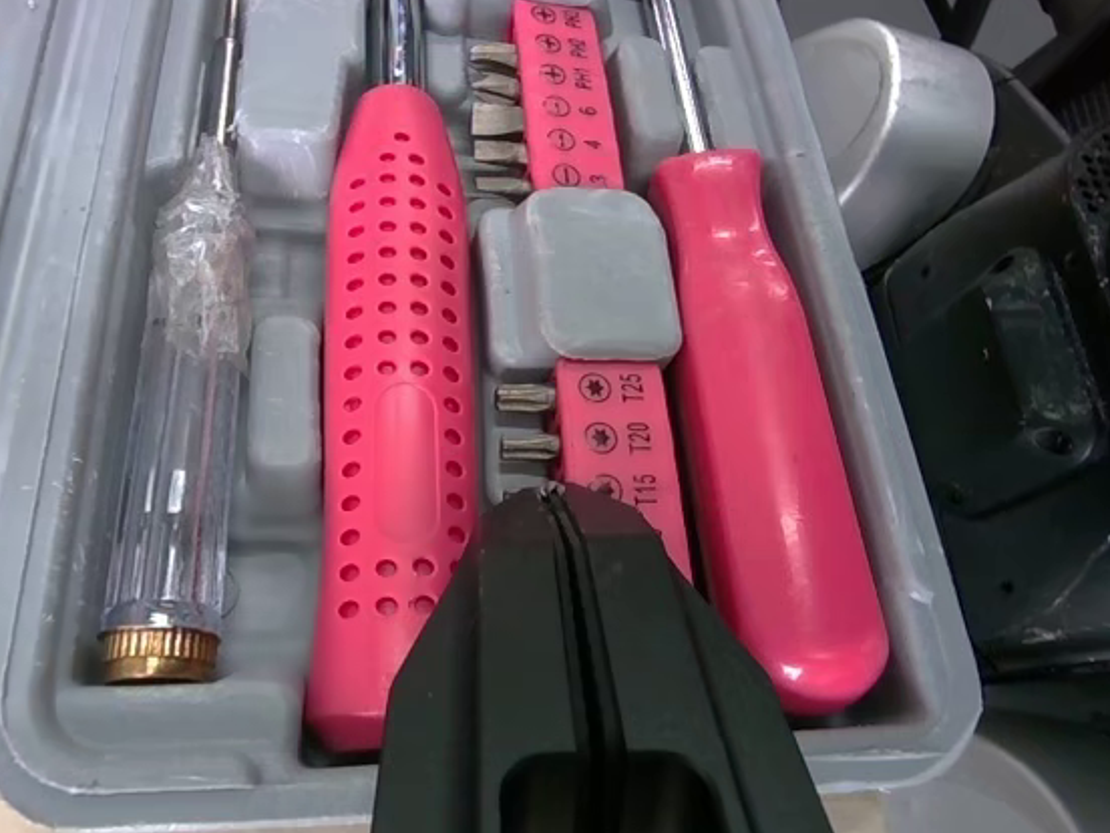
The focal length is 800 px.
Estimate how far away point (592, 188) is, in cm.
11.7
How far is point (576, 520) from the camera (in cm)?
8.8
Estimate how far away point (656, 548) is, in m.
0.080
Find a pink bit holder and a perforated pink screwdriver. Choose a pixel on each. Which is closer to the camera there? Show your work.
Pink bit holder: at (570, 115), depth ≈ 12.5 cm
Perforated pink screwdriver: at (395, 407), depth ≈ 10.1 cm
Comparison: 10.1 < 12.5
Closer: perforated pink screwdriver
